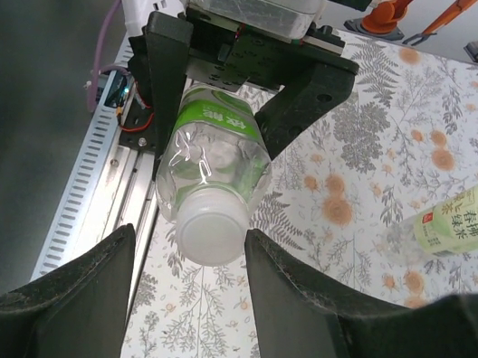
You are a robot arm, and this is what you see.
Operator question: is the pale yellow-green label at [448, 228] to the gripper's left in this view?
nope

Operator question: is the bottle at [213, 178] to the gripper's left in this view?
nope

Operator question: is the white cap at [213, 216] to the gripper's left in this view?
nope

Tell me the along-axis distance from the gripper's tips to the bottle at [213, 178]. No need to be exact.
Around 4 centimetres to go.

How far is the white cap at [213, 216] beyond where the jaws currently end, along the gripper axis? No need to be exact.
1 centimetre.

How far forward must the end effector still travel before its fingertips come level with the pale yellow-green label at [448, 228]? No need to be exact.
14 centimetres from the fingertips.

